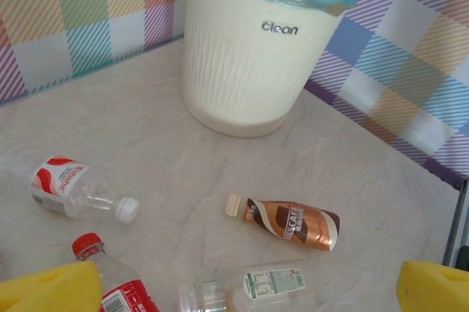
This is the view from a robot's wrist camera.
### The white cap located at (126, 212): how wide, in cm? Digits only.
2.5

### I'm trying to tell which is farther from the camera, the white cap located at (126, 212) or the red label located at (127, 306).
white cap

